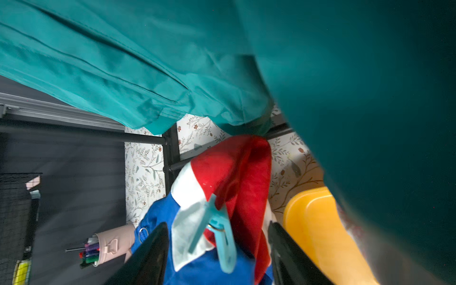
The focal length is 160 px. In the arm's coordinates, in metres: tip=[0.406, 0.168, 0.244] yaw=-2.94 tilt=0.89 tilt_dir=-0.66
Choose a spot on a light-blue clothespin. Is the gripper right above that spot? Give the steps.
Light-blue clothespin: at (223, 237)
Going straight down, the gripper lands at: (295, 196)
Error right in the picture ≈ -0.018 m
Error up in the picture ≈ -0.014 m
Picture right, in the arm's axes = (cos(yaw), sin(yaw)) = (cos(-2.94), sin(-2.94)) = (-0.980, -0.200)
Picture up, in the arm's axes = (-sin(yaw), cos(yaw)) = (0.200, -0.980)
Move = error right × picture right + error up × picture up = -0.018 × (-0.980, -0.200) + (-0.014) × (0.200, -0.980) = (0.015, 0.017) m
New position = tip + move = (0.406, 0.168) + (0.015, 0.017) = (0.421, 0.185) m
Length of the move = √(0.015² + 0.017²) = 0.023 m
Lined up (within 0.02 m)? 0.023 ≥ 0.02, so no
